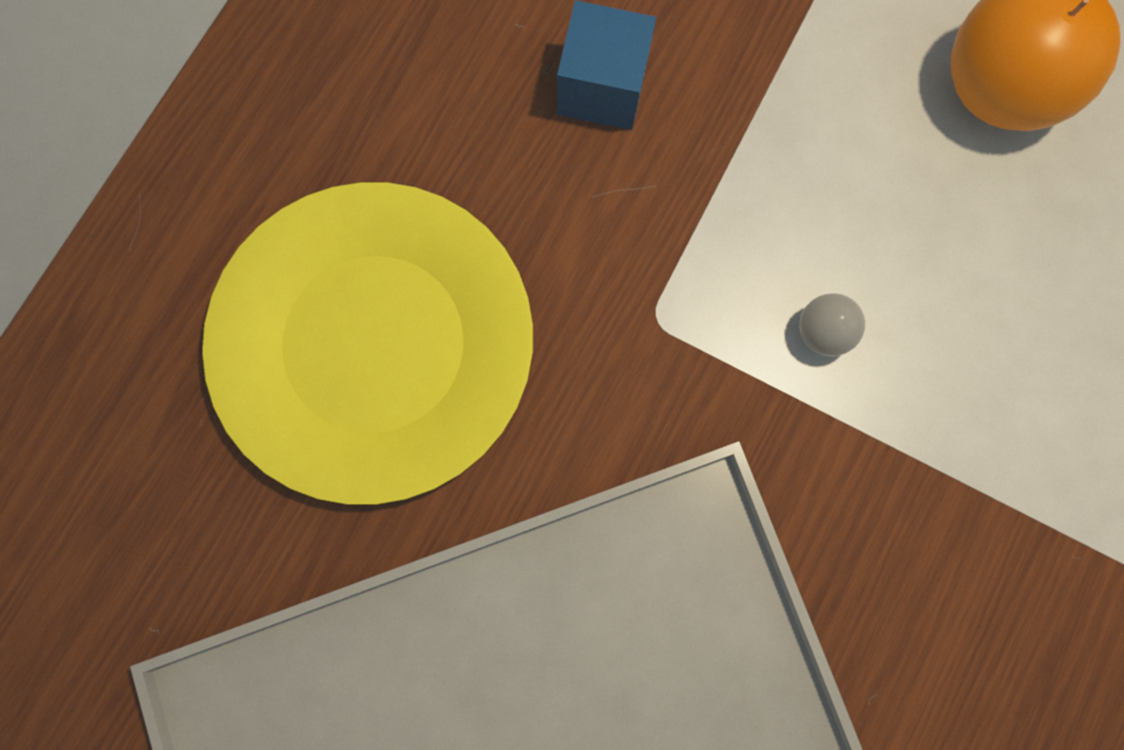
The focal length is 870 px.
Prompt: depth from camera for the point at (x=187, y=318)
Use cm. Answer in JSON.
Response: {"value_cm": 44.2}

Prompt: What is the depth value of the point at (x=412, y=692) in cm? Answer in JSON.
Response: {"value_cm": 40.9}

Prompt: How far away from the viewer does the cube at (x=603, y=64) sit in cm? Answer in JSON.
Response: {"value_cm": 42.4}

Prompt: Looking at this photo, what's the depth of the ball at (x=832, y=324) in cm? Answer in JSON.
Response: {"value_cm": 41.3}

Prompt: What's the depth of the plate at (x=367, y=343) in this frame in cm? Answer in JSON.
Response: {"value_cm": 43.6}

